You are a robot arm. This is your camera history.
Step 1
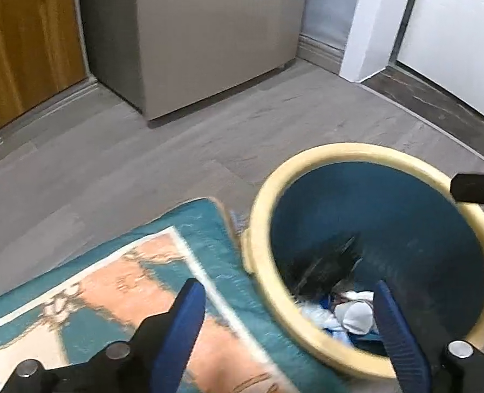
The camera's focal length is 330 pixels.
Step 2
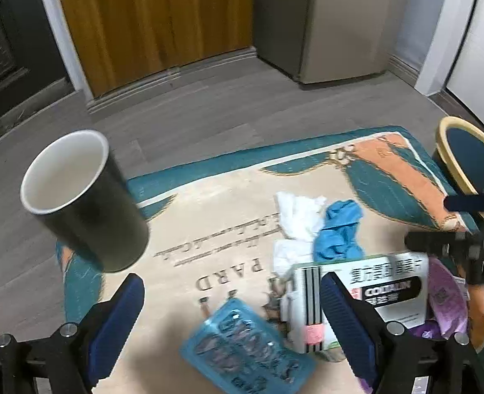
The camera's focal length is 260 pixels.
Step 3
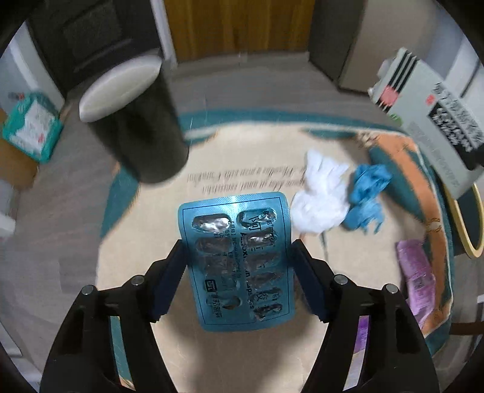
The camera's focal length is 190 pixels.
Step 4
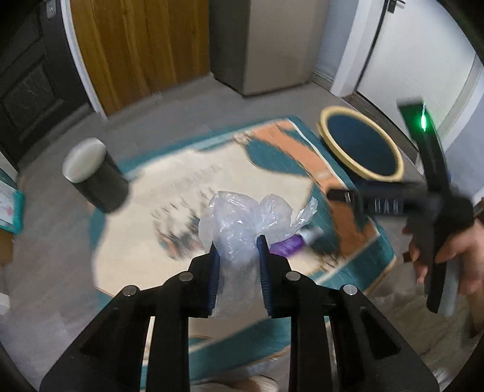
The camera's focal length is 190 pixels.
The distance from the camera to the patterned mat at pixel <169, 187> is 31.7 centimeters.
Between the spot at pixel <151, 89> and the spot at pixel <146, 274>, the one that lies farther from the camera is the spot at pixel <151, 89>.
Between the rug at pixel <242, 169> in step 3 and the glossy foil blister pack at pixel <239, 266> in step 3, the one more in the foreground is the glossy foil blister pack.
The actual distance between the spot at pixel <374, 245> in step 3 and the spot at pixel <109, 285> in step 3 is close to 30.1 centimeters.
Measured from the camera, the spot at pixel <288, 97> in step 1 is 92.2 centimeters away.
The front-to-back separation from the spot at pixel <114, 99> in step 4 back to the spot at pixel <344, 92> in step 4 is 37.2 centimeters.
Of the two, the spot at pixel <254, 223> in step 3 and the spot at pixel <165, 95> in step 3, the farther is the spot at pixel <165, 95> in step 3.
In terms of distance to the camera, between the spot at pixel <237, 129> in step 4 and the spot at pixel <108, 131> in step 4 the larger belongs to the spot at pixel <108, 131> in step 4.
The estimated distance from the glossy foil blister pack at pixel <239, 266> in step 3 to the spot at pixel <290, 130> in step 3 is 18.5 centimeters.
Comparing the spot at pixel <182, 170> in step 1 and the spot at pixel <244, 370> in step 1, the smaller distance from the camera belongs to the spot at pixel <244, 370> in step 1.
